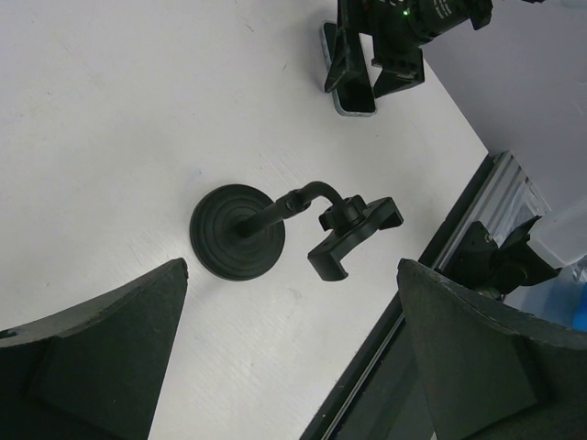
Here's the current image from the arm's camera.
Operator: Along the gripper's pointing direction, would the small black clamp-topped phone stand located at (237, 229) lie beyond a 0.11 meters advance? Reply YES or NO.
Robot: YES
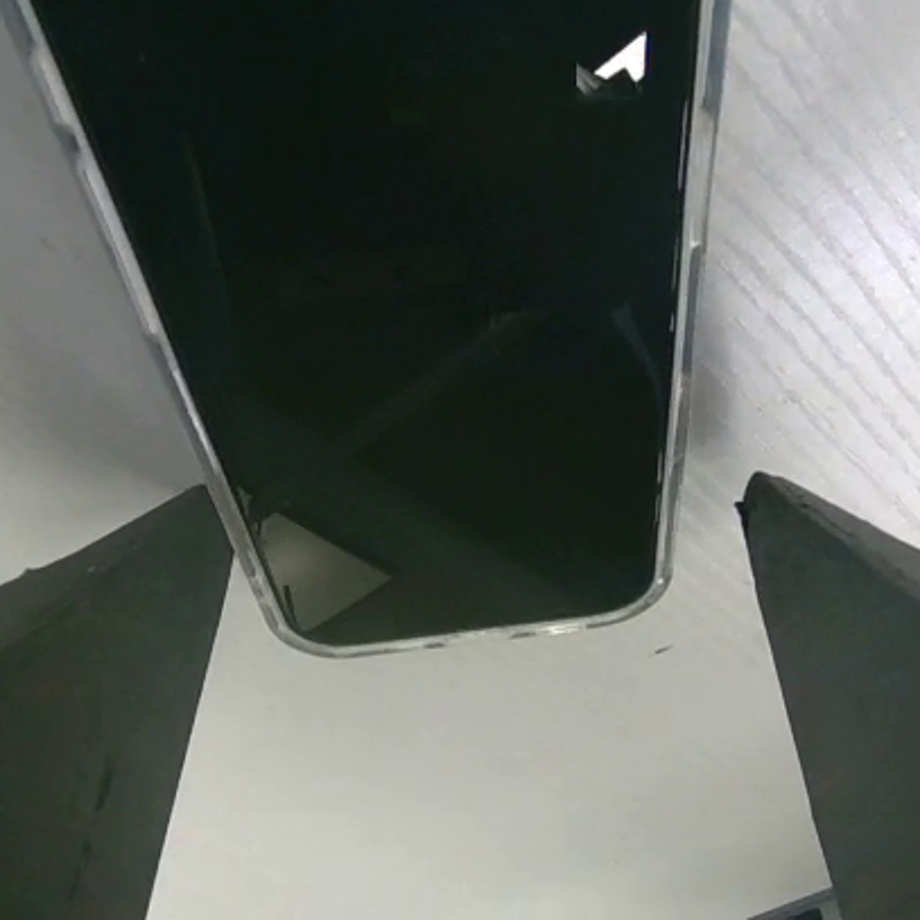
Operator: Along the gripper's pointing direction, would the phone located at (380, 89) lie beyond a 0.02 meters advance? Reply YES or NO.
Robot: NO
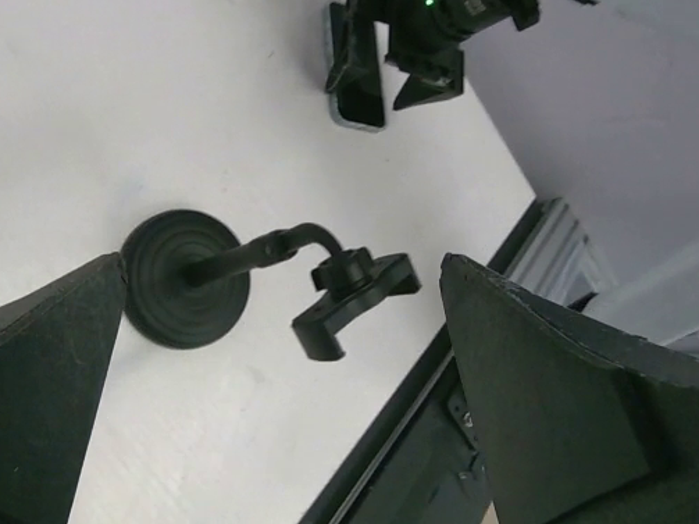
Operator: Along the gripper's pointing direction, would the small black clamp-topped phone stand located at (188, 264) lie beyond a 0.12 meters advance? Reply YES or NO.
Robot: YES
